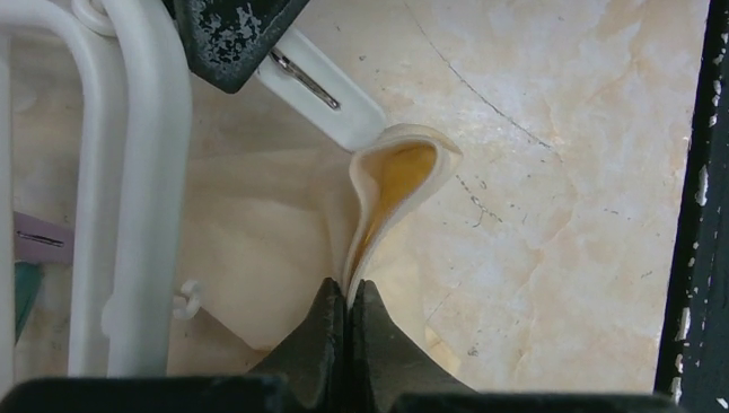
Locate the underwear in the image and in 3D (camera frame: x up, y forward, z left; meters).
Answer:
[261, 242], at (-0.014, 0.195, 0.042)

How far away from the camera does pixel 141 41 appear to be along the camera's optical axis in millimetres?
87

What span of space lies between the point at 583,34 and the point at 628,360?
0.150 m

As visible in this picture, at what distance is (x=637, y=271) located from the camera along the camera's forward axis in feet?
0.729

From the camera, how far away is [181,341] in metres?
0.202

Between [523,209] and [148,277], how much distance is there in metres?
0.171

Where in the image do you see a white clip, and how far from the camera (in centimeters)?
(343, 117), 12.6 centimeters

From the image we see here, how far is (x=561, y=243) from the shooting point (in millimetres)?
220

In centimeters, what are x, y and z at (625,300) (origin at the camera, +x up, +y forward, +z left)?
(-4.3, 22.1, -11.8)

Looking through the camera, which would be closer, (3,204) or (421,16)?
(3,204)

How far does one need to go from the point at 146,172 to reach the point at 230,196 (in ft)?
0.369

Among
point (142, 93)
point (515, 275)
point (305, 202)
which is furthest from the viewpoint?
point (515, 275)

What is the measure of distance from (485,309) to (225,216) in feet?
0.392

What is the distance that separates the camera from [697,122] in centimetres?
23.0

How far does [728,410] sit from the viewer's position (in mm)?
218

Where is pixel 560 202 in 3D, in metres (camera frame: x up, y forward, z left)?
(0.002, 0.222, -0.088)

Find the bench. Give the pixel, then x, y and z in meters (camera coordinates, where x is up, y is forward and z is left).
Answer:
[564, 128], at (0.035, 0.225, -0.091)

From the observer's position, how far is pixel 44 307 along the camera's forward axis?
0.655 ft

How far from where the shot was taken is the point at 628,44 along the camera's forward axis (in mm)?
231

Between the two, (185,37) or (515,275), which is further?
(515,275)
